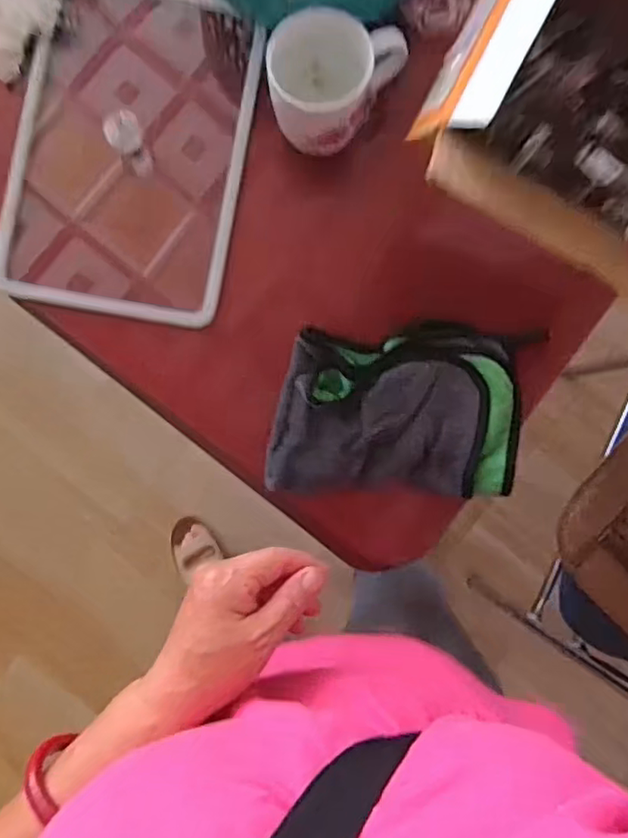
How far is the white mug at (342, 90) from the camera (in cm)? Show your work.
Opposite edges: (331, 7), (331, 155)
Physical span: about 11.9 cm
Span in pixels = 155 - 7 = 148 px
Focal length: about 600 px
Distance from the camera = focal length * physical span / span in pixels = 600 * 11.9 / 148 = 48.2 cm
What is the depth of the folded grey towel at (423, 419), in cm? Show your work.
Opposite edges: (275, 411), (522, 419)
Physical span: about 21.0 cm
Span in pixels = sqrt((522 - 275)^2 + (419 - 411)^2) = 247 px
Distance from the camera = focal length * physical span / span in pixels = 600 * 21.0 / 247 = 51.0 cm
